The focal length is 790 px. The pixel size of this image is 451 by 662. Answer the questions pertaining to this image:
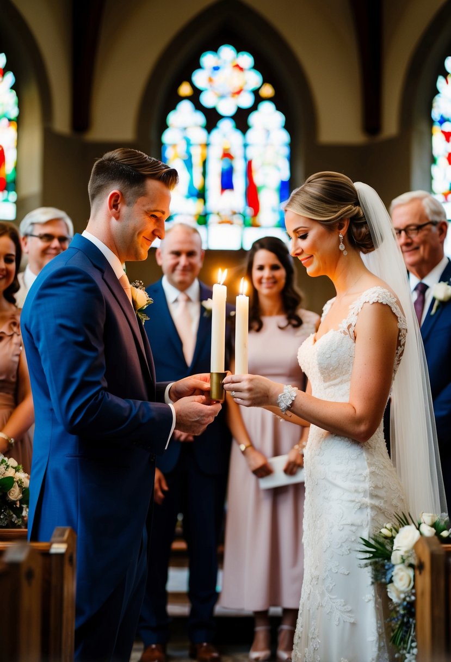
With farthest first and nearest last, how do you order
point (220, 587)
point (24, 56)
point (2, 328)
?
point (24, 56) → point (220, 587) → point (2, 328)

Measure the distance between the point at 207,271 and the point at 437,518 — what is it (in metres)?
6.71

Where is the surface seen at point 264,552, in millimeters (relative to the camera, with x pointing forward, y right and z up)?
(4215, 210, -1190)

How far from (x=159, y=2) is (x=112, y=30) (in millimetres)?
622

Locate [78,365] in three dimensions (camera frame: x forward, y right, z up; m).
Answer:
(2.24, -0.42, -0.10)

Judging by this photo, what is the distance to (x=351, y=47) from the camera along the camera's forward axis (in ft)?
29.6

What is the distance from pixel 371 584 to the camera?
2455 millimetres

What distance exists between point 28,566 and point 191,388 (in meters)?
1.07

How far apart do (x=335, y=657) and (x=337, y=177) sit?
165 centimetres

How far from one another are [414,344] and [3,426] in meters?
2.07

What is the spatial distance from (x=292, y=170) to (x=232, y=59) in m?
1.49

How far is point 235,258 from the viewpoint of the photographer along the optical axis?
29.9ft

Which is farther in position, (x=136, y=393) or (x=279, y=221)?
(x=279, y=221)

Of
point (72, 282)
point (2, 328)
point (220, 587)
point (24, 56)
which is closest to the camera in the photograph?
point (72, 282)

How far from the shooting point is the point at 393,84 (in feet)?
28.8

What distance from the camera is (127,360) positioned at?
2.46 meters

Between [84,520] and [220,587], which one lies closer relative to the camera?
[84,520]

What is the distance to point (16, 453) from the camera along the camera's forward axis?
157 inches

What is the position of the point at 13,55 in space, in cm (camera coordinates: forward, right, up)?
(827, -223, 290)

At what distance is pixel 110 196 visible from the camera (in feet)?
8.28

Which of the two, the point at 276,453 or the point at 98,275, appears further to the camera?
the point at 276,453

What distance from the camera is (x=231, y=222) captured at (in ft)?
30.4

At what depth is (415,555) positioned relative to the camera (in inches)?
80.6
